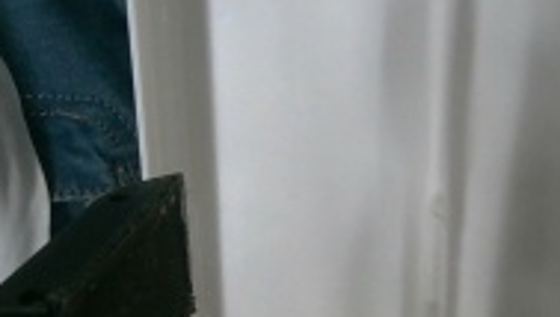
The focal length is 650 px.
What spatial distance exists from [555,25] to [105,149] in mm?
165

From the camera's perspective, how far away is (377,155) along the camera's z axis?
203 millimetres

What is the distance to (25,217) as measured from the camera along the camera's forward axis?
0.248 meters

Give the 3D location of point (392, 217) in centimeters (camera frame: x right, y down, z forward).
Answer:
(3.7, 1.9, 20.8)

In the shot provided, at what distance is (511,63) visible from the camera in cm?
18.8

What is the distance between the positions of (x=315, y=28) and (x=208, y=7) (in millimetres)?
32

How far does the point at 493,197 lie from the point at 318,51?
0.236 ft

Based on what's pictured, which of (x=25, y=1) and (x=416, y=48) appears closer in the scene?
(x=416, y=48)

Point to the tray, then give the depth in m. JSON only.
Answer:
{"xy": [336, 128], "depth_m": 0.203}

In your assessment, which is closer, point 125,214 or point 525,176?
point 125,214

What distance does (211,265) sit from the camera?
0.727 feet

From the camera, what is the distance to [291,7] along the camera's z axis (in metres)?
0.195

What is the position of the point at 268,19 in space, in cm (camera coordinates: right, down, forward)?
(-0.3, -4.2, 19.7)

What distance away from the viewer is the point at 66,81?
0.812 ft

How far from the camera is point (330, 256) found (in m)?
0.215

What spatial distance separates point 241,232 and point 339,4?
8.0cm

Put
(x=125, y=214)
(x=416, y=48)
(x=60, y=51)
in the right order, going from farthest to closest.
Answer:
(x=60, y=51) > (x=416, y=48) > (x=125, y=214)

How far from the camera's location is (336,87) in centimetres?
19.9
